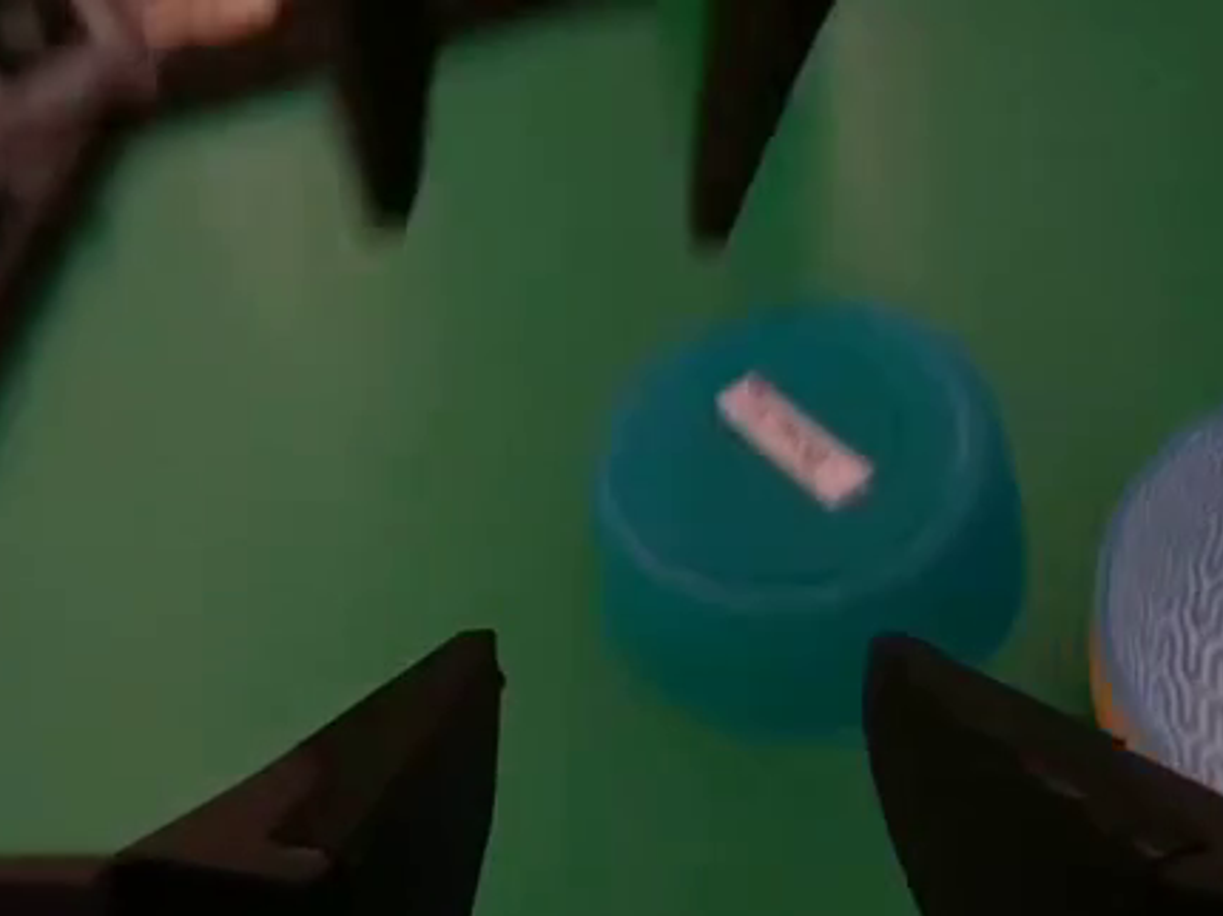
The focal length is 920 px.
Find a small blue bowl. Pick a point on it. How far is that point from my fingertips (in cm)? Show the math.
Where the fingertips would meet: at (703, 682), depth ≈ 11.0 cm
Small blue bowl: at (809, 513), depth ≈ 20.5 cm
Ahead = object depth - fingertip depth = 20.5 - 11.0 = 9.5 cm
Right of the fingertips ≈ 3.2 cm
Down from the fingertips ≈ -2.1 cm
Distance = sqrt(ahead^2 + right^2 + down^2) = sqrt(9.5^2 + 3.2^2 + (-2.1)^2) = 10.2 cm
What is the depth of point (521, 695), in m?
0.25
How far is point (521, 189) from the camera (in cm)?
39.5
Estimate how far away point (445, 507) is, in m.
0.30
